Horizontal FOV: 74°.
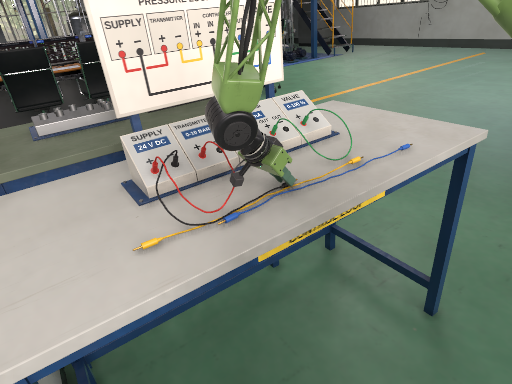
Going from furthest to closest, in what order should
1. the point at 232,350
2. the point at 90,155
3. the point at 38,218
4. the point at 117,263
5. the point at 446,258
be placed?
the point at 232,350 > the point at 446,258 > the point at 90,155 > the point at 38,218 > the point at 117,263

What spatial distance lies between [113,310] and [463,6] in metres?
9.647

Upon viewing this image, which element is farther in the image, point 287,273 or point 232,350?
point 287,273

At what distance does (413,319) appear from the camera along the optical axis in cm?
140.7

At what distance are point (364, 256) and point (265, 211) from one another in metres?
1.217

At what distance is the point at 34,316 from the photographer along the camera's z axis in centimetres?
52.2

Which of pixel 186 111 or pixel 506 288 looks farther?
pixel 506 288

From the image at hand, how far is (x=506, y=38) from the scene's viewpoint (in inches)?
281.86

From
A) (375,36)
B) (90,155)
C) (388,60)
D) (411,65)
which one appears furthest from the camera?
(375,36)

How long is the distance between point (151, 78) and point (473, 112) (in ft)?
12.736

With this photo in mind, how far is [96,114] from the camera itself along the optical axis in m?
1.285

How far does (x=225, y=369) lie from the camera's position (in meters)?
1.283

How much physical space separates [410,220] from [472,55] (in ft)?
21.810

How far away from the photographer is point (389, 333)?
135.8 cm

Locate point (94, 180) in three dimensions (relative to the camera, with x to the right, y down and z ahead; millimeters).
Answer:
(-459, -33, 962)

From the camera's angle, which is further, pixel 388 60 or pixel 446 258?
pixel 388 60

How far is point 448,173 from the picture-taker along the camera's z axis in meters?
2.509

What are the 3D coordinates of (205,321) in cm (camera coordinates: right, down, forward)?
(-22.3, 57.1, 149.2)

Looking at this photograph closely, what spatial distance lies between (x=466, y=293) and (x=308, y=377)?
825mm

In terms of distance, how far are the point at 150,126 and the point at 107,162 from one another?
0.211 m

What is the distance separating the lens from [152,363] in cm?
133.2

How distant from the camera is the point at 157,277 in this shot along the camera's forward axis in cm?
57.6

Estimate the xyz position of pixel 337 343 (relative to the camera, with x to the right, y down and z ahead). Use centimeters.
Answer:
(32.2, 59.9, 133.9)
